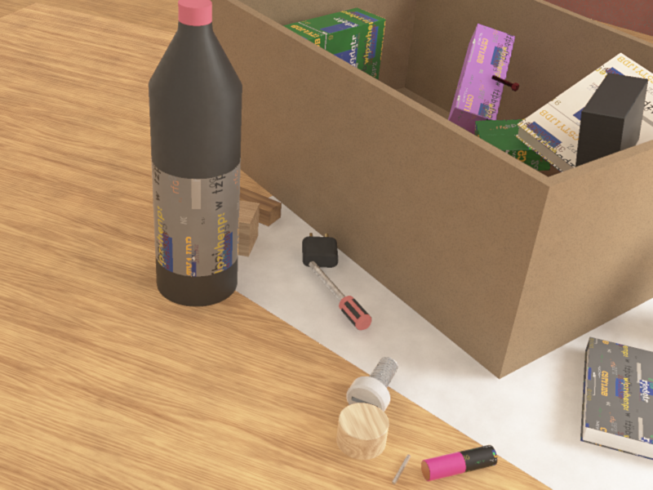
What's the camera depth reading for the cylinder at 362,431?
72.3 centimeters
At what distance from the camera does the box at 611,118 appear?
82.2 centimeters
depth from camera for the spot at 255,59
102.7 centimeters
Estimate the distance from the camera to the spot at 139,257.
95.2 centimeters
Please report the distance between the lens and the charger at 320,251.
95.7 centimeters
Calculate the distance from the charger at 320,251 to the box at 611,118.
34.3 centimeters
